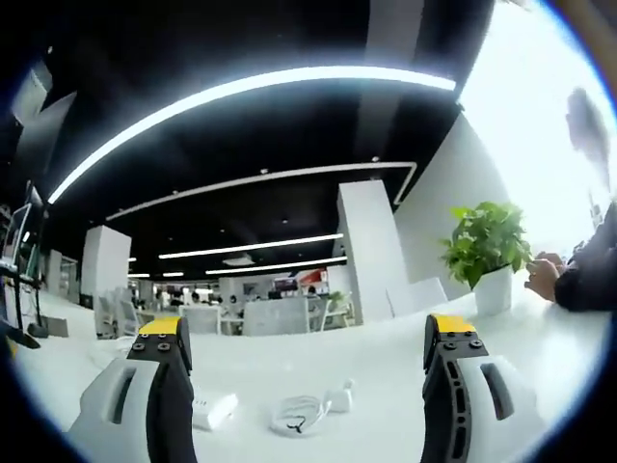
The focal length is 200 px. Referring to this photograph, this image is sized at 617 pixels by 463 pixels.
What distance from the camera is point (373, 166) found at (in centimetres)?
261.5

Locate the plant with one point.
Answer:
(487, 246)

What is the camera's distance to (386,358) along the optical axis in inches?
15.16

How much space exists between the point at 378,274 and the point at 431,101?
2298 millimetres

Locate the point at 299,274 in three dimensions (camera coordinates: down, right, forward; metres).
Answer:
(1.028, -0.188, 4.688)

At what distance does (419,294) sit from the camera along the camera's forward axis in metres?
1.16

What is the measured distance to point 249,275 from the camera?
15.621 ft

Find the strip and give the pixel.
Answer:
(214, 408)

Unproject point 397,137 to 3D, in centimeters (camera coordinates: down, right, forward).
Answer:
(-116.0, 112.6, 218.4)

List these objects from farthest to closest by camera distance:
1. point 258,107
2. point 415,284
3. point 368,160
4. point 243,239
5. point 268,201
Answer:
point 243,239, point 268,201, point 368,160, point 258,107, point 415,284

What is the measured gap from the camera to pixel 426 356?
0.07 metres

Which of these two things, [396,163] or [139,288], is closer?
[396,163]

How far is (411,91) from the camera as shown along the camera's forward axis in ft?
5.16

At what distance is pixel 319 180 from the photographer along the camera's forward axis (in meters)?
2.97

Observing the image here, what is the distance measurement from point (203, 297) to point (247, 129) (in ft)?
13.64

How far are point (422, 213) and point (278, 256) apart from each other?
3431mm

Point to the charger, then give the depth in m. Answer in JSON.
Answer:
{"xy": [339, 395], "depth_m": 0.200}

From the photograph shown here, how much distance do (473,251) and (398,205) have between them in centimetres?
295.2

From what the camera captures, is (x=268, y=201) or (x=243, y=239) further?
(x=243, y=239)

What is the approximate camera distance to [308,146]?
2.37 metres
